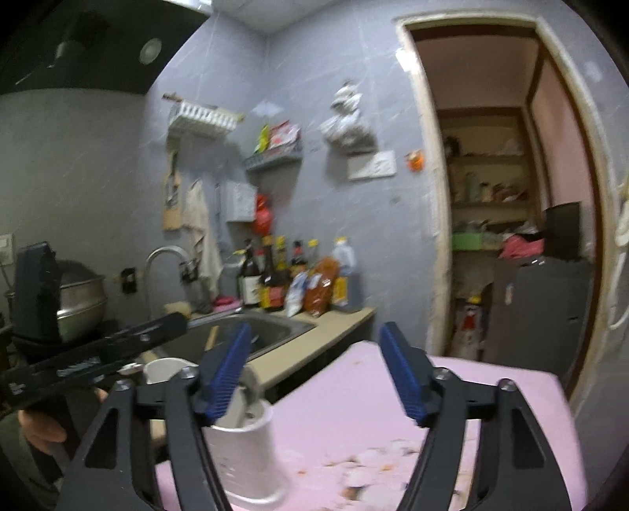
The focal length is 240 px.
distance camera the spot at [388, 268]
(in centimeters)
79.8
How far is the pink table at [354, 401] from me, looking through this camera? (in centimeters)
33.5
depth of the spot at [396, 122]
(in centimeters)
71.3
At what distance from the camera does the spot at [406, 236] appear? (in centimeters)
75.4
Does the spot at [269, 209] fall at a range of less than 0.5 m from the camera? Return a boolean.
false
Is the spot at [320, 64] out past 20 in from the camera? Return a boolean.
true
